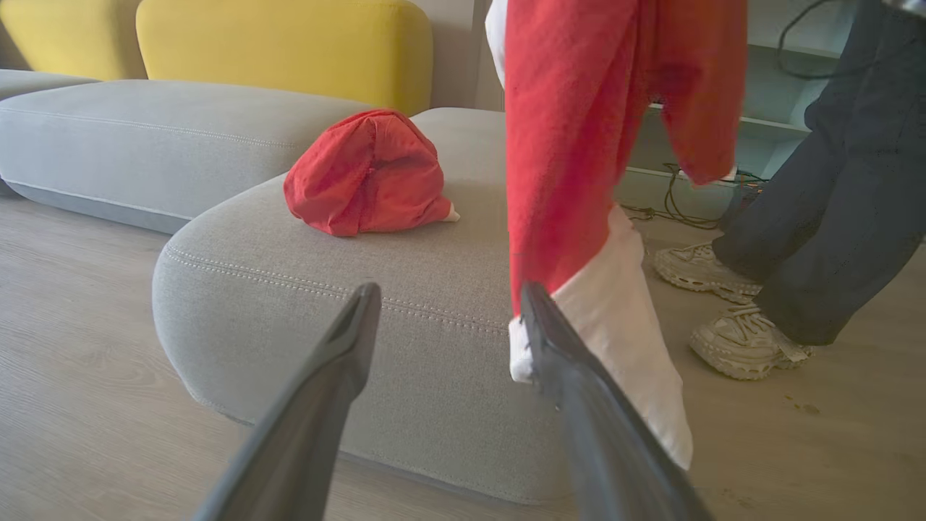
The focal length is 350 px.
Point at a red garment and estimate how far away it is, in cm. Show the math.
Pixel: (364, 179)
Edges: (284, 189), (437, 160)
Span in the image = √((437 − 284)² + (189 − 160)²) = 156 px
Actual span ≈ 15.9 cm
Depth = focal length × actual span ÷ span in the image = 350 × 15.9 ÷ 156 = 35.7 cm
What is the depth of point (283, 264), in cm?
36.4
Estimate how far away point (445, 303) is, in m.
0.34
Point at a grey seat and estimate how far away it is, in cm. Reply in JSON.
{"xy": [258, 276], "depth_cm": 36.2}
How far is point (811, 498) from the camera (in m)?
0.53
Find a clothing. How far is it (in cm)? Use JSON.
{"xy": [825, 237], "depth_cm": 66.1}
